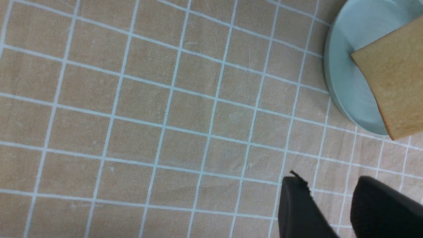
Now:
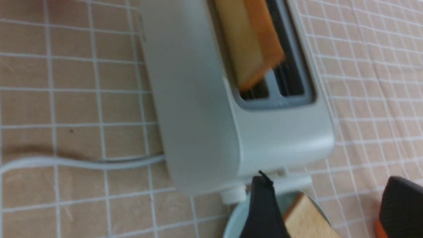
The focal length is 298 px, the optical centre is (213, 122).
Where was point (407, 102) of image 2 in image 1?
out of view
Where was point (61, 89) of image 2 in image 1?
out of view
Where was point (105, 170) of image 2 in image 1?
out of view
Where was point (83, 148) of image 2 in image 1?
out of view
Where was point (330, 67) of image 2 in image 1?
out of view
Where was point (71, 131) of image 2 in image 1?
out of view
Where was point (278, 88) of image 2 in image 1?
out of view
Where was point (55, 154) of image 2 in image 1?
out of view
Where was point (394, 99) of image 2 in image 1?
out of view
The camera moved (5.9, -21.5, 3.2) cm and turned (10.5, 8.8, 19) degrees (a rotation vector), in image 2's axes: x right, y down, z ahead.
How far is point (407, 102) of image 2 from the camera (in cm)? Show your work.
Same point in image 1: out of view, so can't triangulate
Depth ~ 70.9 cm
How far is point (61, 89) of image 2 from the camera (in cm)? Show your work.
Same point in image 1: out of view, so can't triangulate
Depth ~ 32.9 cm
